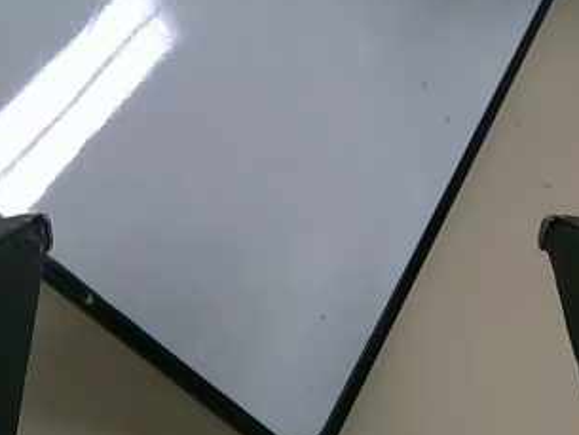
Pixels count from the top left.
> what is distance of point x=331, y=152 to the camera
24.2 centimetres.
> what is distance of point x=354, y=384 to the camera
21.9 centimetres.
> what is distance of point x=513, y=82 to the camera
28.9 centimetres.
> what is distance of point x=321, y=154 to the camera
24.1 centimetres.
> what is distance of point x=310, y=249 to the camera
22.8 centimetres.
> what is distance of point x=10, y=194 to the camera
19.1 centimetres.
